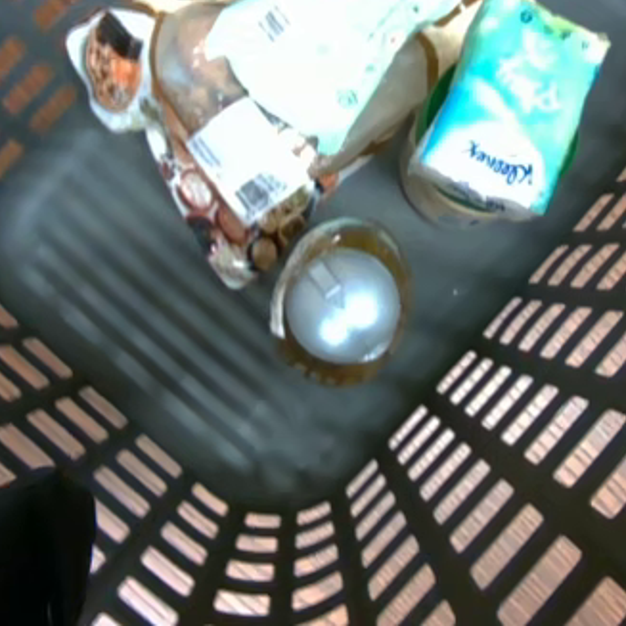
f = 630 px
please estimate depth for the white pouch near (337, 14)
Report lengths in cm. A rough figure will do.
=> 28cm
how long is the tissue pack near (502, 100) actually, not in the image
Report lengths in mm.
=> 78mm
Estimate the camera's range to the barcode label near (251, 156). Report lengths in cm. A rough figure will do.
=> 29cm
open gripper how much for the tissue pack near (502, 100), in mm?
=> 50mm
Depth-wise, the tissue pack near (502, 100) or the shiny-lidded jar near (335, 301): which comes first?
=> the shiny-lidded jar
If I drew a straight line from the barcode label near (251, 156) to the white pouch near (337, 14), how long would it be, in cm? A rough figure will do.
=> 8cm
